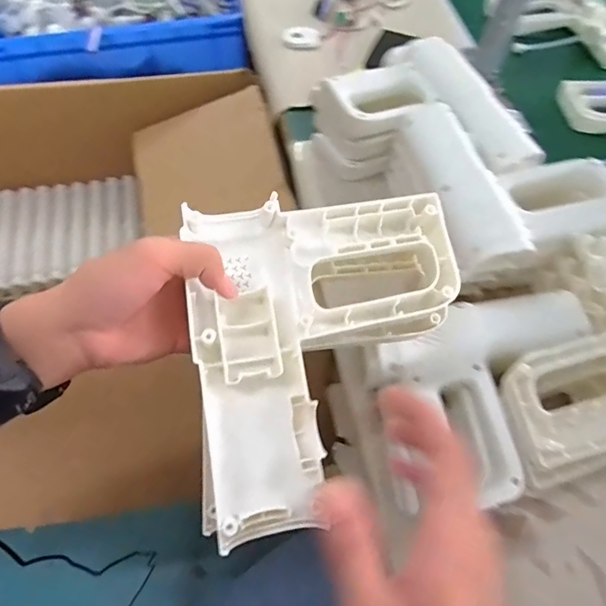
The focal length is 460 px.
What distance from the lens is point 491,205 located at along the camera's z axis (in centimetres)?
46.5

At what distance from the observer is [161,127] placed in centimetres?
73.2

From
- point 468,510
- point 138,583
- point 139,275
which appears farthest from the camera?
point 138,583

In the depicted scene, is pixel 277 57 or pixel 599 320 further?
pixel 277 57

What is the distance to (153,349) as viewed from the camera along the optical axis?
0.292 meters

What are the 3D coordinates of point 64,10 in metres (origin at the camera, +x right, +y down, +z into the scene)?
(-0.470, -0.575, 0.908)

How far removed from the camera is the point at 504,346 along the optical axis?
42.1cm

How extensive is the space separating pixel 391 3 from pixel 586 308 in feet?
2.097

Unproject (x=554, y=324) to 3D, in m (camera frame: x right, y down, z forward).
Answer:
(0.235, 0.020, 0.431)

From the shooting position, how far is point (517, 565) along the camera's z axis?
423 millimetres

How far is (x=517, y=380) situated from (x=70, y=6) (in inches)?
41.12

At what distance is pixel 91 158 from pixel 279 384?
0.882m

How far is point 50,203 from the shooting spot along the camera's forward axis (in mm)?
849

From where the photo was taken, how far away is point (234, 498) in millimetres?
269

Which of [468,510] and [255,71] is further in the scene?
[255,71]

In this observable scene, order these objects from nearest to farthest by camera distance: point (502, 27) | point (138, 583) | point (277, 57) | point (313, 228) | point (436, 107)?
point (313, 228)
point (436, 107)
point (502, 27)
point (277, 57)
point (138, 583)

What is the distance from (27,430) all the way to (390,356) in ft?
1.189

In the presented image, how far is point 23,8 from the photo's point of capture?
916mm

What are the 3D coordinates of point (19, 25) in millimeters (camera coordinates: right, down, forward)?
(-567, -555, 922)

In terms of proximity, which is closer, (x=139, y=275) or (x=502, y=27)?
(x=139, y=275)

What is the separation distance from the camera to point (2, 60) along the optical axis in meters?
0.840

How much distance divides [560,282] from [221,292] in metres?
0.382

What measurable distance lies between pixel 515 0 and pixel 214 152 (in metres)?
0.479
